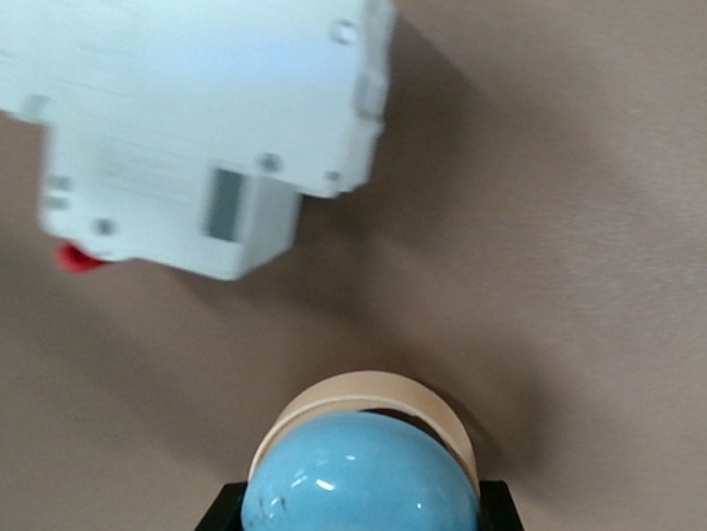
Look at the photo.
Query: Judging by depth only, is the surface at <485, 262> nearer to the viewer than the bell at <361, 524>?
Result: no
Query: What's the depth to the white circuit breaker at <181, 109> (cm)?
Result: approx. 11.5 centimeters
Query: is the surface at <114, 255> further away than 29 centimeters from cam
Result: no
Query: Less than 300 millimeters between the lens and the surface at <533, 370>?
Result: yes
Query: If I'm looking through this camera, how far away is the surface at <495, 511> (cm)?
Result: approx. 13.0 centimeters
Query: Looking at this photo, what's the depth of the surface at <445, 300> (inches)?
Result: approx. 5.8 inches
